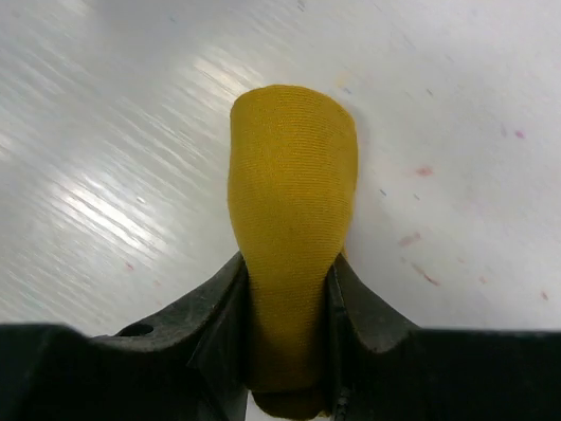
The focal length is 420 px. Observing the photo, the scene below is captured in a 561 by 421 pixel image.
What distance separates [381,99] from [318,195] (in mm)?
64

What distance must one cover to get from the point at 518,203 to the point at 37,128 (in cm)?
18.5

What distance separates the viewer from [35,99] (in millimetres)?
152

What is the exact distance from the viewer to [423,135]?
0.16 metres

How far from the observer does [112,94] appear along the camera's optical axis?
0.502 feet

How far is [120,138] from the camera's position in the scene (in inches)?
6.07

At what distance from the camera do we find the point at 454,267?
0.16m

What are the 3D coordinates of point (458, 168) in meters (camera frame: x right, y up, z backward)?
(0.070, 0.016, -0.159)

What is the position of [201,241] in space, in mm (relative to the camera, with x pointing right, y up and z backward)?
(-29, -12, -158)

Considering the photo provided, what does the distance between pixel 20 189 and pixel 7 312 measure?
0.04 m

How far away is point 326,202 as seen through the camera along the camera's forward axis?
11.4 cm

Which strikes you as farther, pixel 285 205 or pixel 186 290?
pixel 186 290

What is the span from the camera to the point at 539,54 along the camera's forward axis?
156 millimetres

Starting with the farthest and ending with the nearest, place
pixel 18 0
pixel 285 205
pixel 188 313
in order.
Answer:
pixel 18 0 → pixel 285 205 → pixel 188 313

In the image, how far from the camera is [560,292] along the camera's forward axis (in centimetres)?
16.5

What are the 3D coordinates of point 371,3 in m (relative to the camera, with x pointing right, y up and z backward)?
(0.034, 0.078, -0.153)

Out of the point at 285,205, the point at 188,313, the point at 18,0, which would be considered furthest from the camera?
the point at 18,0

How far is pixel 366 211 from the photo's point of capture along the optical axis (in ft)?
0.52

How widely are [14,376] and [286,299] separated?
3.14 inches

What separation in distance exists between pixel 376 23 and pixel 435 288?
0.10 metres

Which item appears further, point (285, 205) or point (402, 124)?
point (402, 124)

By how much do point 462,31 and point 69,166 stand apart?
0.512 feet

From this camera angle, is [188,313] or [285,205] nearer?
[188,313]
